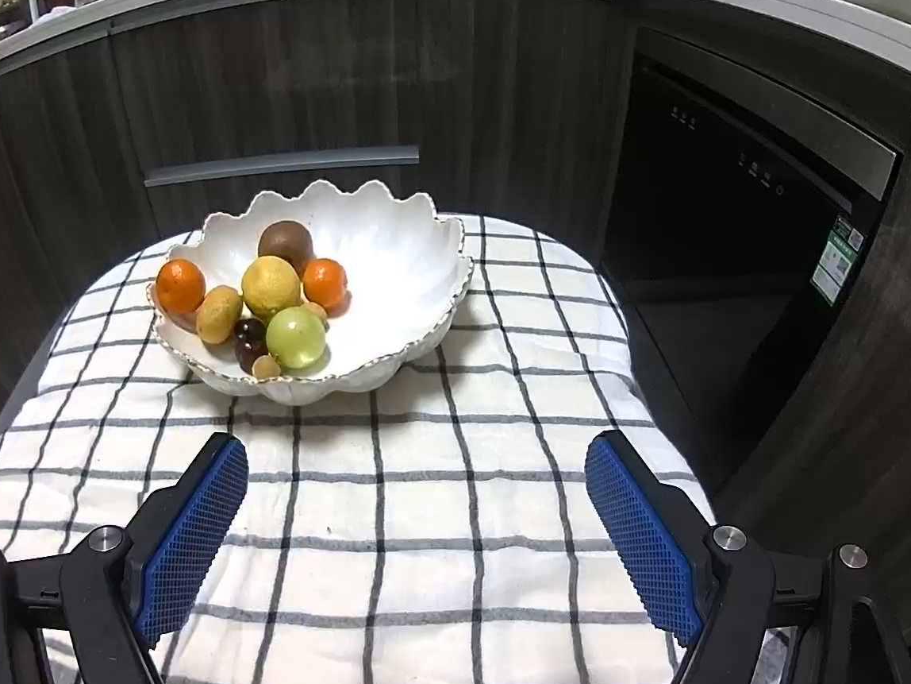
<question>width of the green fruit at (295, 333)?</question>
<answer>4.6cm.</answer>
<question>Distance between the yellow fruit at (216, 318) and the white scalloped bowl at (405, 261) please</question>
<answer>19.6cm.</answer>
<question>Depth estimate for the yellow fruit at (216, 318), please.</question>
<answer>36.9cm.</answer>
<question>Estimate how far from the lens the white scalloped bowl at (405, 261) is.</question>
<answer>48.4cm.</answer>
